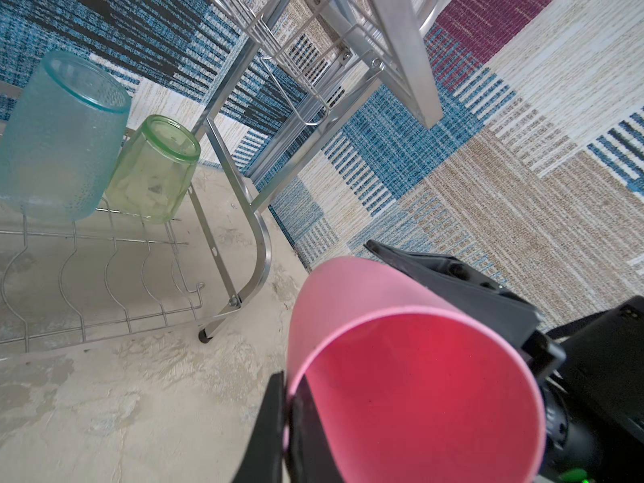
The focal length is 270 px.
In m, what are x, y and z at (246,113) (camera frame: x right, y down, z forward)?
(-0.166, -0.262, 0.566)

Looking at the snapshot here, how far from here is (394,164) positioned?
593 millimetres

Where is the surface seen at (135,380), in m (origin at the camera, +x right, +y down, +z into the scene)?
(-0.182, 0.126, 0.243)

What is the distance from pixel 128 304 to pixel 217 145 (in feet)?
0.67

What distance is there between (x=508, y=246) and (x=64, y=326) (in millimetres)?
639

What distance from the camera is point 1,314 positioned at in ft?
0.62

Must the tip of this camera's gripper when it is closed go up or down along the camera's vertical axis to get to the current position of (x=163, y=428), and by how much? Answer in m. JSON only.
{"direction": "down", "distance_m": 0.117}

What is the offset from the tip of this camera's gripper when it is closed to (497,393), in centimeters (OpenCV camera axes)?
(7.1, -0.1, 0.5)

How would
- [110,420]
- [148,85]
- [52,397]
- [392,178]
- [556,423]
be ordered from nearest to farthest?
[556,423] < [52,397] < [110,420] < [148,85] < [392,178]

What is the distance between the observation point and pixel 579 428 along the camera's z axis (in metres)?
0.18

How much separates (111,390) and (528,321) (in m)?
0.31

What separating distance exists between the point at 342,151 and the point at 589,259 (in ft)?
1.51

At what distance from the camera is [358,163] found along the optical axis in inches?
24.65

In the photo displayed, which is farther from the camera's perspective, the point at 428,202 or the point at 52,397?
the point at 428,202

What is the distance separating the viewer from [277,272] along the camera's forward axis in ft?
1.76

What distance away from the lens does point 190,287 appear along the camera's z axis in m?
0.35

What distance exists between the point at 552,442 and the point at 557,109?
0.50 metres

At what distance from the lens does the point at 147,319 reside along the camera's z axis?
0.28 metres

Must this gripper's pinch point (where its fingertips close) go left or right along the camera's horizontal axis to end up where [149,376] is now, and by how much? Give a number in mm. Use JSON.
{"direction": "left", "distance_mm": 161}

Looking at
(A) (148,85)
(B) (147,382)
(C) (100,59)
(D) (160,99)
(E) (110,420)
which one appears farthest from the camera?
(D) (160,99)

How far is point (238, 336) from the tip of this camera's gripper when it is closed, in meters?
0.31

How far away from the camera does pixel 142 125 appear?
24.8 cm

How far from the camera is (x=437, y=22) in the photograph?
543mm

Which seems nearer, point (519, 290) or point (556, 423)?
point (556, 423)

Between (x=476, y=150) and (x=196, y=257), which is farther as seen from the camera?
(x=476, y=150)

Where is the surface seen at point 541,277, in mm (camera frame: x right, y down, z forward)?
(364, 56, 507)

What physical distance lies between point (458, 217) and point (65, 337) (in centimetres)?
60.2
